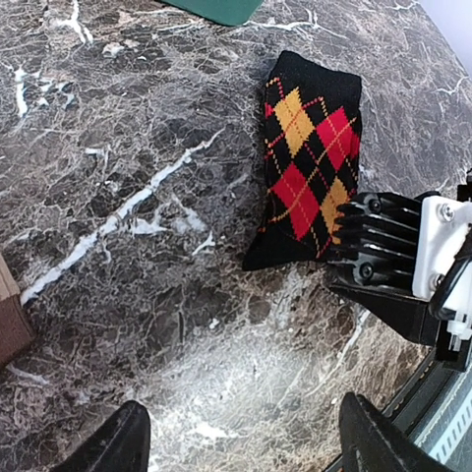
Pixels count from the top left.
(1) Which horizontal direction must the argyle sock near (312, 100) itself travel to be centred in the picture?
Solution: left
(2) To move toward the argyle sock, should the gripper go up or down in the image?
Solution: up
